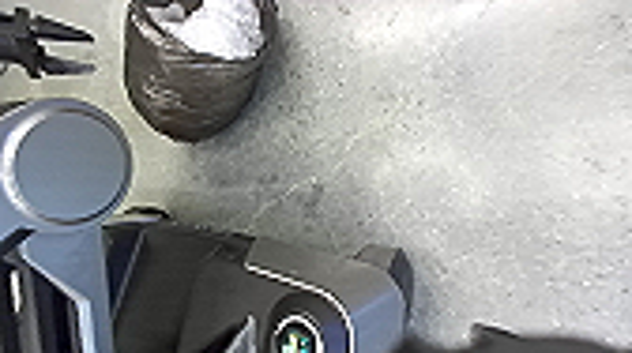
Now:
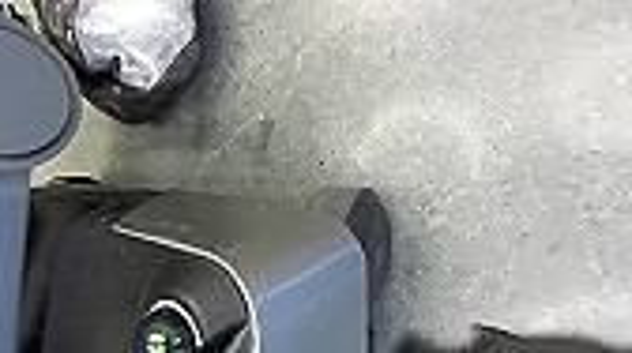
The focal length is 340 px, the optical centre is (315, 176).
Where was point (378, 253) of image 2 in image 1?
[404, 297]
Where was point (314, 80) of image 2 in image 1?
[360, 160]
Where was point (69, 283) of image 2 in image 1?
[205, 299]
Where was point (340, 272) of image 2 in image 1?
[390, 309]
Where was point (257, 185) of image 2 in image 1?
[306, 233]
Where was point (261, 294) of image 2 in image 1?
[353, 318]
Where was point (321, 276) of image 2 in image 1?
[381, 310]
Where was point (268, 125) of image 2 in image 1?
[319, 188]
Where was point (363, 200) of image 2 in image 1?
[397, 258]
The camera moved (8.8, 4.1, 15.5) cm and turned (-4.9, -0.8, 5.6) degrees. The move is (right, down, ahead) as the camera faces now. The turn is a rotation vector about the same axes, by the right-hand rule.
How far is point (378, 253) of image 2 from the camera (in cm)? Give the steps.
Match in image 1: (404, 297)
Lens distortion: small
Without the rotation = (404, 297) rotated by (4.9, 0.8, -5.6) degrees = (417, 256)
Disparity in x = 417 - 378 = 39 px
Pixels from centre = 417 - 315 = 102 px
Depth = (focal length * move right - pixels from centre * move ahead) / disparity = (340 * 8.8 - 102 * 15.5) / 39 = (2992 - 1581) / 39 = 1411 / 39 = 36.2 cm
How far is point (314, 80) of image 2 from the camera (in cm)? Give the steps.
Match in image 1: (360, 160)
Lens distortion: small
Without the rotation = (360, 160) rotated by (4.9, 0.8, -5.6) degrees = (362, 126)
Disparity in x = 362 - 314 = 48 px
Pixels from centre = 362 - 315 = 47 px
Depth = (focal length * move right - pixels from centre * move ahead) / disparity = (340 * 8.8 - 47 * 15.5) / 48 = (2992 - 728.5) / 48 = 2263.5 / 48 = 47.2 cm
